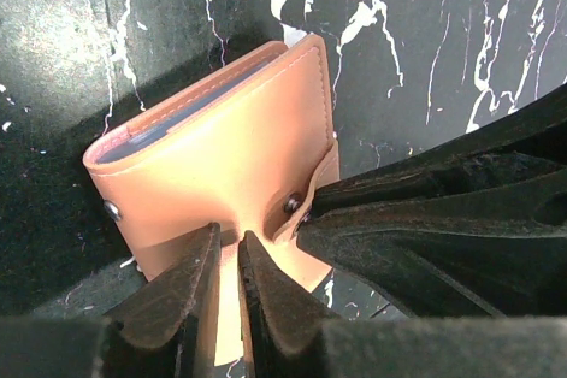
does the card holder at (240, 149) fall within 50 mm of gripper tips yes
